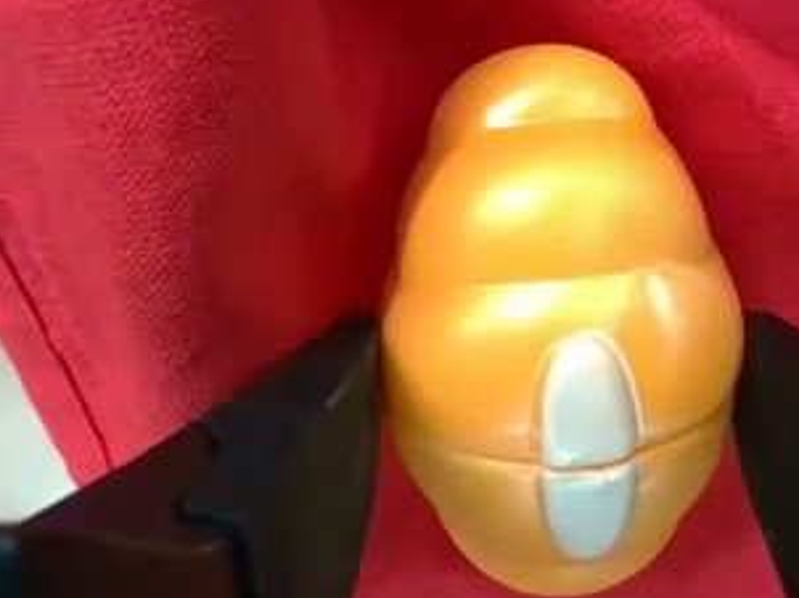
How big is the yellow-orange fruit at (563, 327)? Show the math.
Actual span ≈ 5.7 cm
Opposite edges: (514, 590), (613, 64)
Apparent span = √((613 - 514)² + (590 - 64)²) = 535 px
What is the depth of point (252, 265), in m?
0.083
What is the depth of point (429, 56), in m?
0.090
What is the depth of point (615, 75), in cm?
8.7
